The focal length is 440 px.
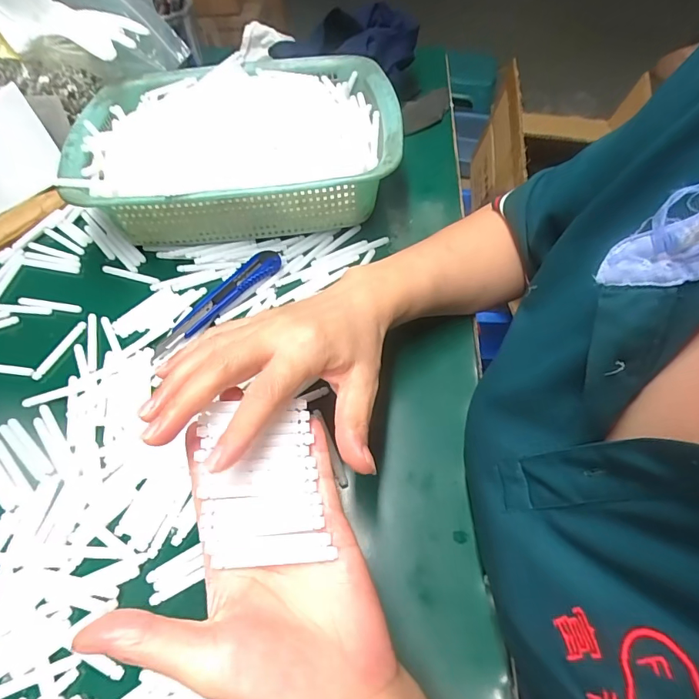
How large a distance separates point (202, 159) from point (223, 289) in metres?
0.203

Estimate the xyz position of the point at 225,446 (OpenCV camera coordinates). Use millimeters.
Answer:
(-58, 45, 204)

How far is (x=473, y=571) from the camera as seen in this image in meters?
0.267

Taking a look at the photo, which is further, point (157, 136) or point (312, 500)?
point (157, 136)

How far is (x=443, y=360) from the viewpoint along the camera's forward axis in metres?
0.355

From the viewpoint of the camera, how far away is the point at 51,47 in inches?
16.99

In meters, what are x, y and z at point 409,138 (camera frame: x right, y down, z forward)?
(0.071, -0.249, 0.518)

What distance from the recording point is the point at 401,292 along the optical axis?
0.298 metres

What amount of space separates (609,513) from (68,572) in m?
0.301

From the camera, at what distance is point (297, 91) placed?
1.591ft

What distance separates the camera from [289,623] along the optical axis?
0.191 meters

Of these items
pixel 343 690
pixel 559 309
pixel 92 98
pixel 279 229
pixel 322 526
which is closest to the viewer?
pixel 343 690

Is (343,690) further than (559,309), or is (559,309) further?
(559,309)

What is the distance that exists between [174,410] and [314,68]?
0.433m

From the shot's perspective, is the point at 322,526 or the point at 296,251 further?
the point at 296,251

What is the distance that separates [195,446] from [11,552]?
0.156 meters

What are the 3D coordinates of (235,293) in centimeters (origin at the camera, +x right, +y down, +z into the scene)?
(-9.9, -4.9, 38.3)

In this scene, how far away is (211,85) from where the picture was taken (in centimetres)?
47.5

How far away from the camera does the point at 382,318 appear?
0.290m

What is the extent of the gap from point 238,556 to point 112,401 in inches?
7.37

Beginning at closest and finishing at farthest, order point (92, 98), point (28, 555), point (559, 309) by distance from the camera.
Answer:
1. point (559, 309)
2. point (28, 555)
3. point (92, 98)

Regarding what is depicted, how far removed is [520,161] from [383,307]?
1.365 feet

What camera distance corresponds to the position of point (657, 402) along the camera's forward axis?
18.5cm
